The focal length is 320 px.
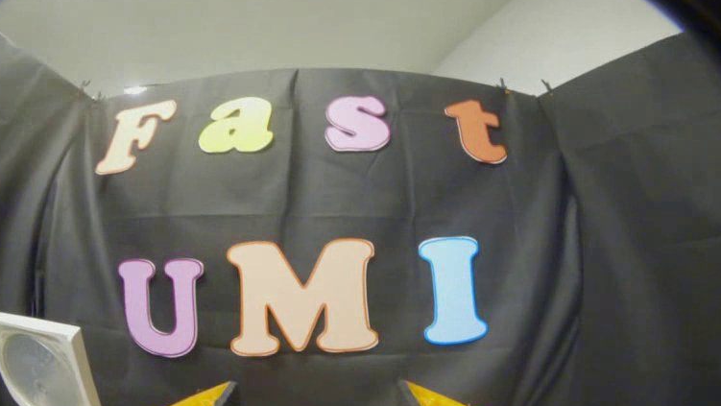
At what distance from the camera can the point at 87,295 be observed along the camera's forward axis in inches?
22.83

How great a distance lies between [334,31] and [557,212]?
2.24 meters

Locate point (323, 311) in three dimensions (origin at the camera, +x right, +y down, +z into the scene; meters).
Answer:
(-0.089, 0.299, 0.704)

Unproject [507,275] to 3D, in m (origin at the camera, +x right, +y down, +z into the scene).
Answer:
(0.420, 0.210, 0.778)

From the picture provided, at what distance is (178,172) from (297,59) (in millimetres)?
2072

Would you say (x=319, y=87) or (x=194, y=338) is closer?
(x=194, y=338)

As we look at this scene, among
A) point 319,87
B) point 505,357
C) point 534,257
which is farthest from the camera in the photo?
point 319,87

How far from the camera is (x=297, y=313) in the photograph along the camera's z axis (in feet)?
2.26

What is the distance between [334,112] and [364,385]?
3.055ft

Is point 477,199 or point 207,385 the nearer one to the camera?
point 207,385

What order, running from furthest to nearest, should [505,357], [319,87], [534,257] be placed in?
[319,87]
[534,257]
[505,357]

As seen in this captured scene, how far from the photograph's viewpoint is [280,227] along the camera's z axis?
77.8 cm

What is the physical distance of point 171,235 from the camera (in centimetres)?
71.3

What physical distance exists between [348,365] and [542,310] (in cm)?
57.2

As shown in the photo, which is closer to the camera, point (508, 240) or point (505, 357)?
point (505, 357)

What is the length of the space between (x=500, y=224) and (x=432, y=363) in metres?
0.49

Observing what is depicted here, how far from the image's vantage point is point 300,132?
3.069 feet

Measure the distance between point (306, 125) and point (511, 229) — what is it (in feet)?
2.38

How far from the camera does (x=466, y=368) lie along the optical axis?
0.65 meters

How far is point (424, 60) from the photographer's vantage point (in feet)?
8.97

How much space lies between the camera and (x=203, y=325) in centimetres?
64.0

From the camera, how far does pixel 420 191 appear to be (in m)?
0.89

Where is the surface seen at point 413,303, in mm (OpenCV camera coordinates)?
(139, 283, 734)
